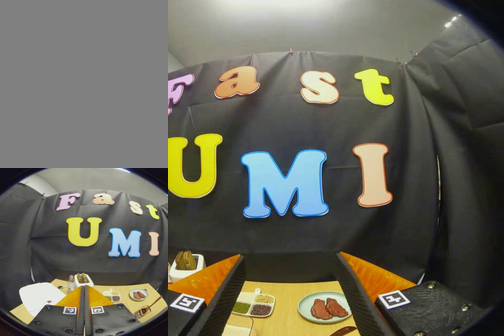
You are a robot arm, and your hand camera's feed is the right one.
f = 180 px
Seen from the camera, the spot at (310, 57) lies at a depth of 85.2 centimetres.
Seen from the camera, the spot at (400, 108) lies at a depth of 90.2 centimetres.
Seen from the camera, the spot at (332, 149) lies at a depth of 77.5 centimetres.
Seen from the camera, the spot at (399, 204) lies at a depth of 81.1 centimetres.
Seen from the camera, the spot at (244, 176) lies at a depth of 66.4 centimetres.
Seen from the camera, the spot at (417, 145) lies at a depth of 86.4 centimetres.
